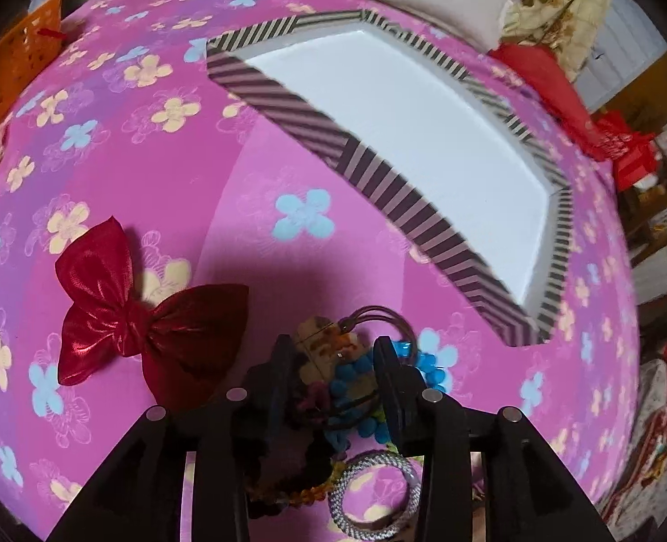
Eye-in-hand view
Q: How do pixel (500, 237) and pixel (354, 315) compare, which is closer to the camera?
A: pixel (354, 315)
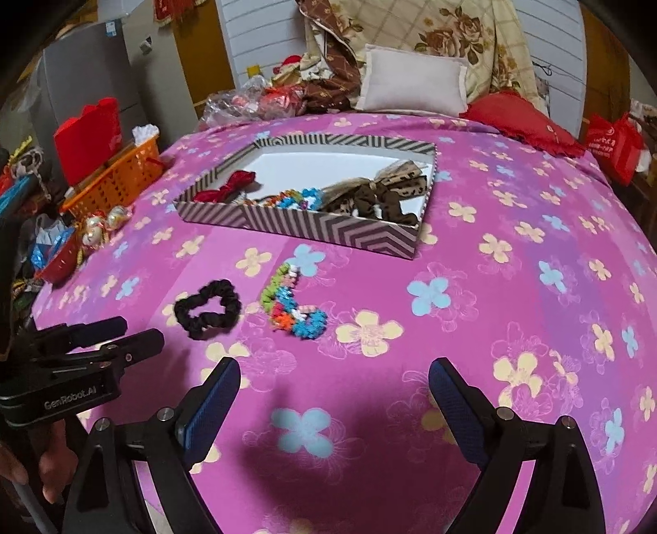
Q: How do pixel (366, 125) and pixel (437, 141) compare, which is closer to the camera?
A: pixel (437, 141)
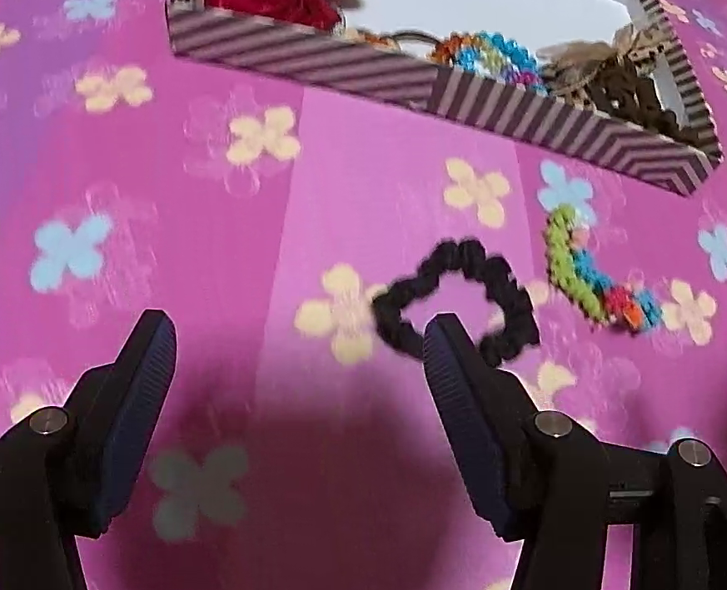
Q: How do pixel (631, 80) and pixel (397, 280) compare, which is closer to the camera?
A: pixel (397, 280)
